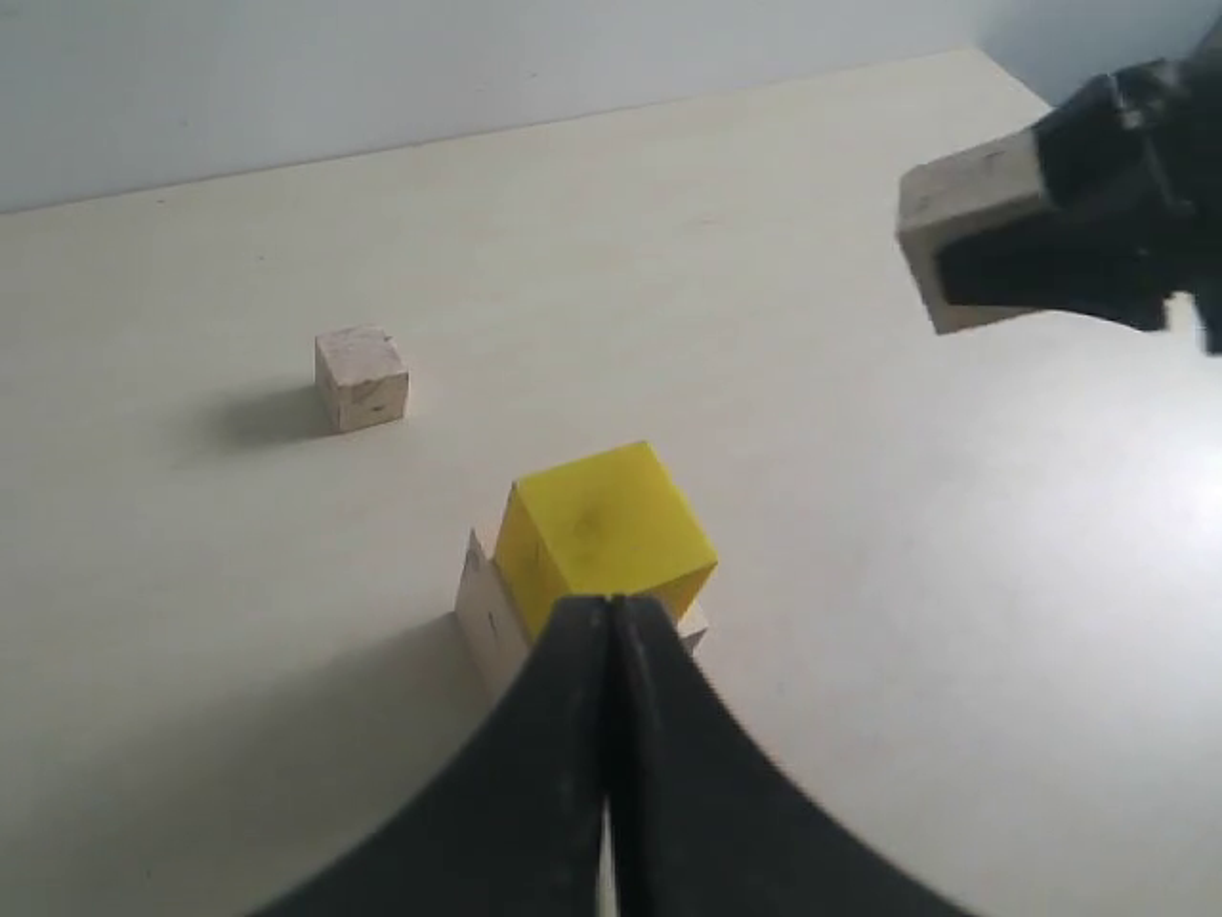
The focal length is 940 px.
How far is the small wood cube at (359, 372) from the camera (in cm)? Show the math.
True size ≈ 5.3 cm
Opposite edges: (349, 329), (373, 424)
Apparent size = √((373 - 349)² + (424 - 329)²) = 98 px
Depth = focal length × true size / apparent size = 940 × 5.3 / 98 = 50.8 cm
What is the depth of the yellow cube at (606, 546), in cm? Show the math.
True size ≈ 8.3 cm
Opposite edges: (503, 578), (695, 519)
Apparent size = √((695 - 503)² + (578 - 519)²) = 201 px
Depth = focal length × true size / apparent size = 940 × 8.3 / 201 = 38.8 cm
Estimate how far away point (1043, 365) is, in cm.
69.5
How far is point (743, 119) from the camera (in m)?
0.818
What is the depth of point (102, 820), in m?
0.382
